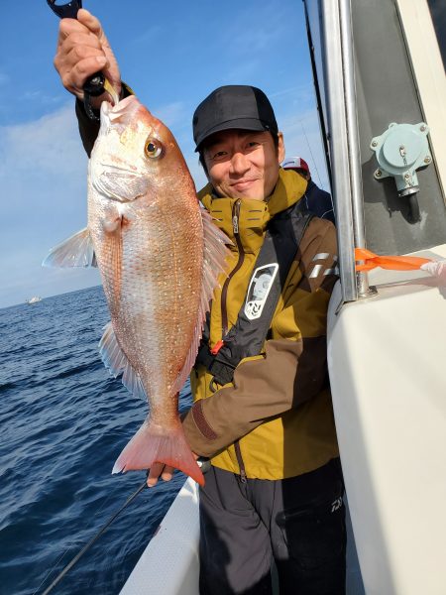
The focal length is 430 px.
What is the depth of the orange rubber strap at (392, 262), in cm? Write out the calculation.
Edges: (354, 260), (431, 260)
True span ≈ 9.4 cm
Span in pixels = 431 - 354 = 77 px
Depth = focal length × true span / span in pixels = 430 × 9.4 / 77 = 52.5 cm
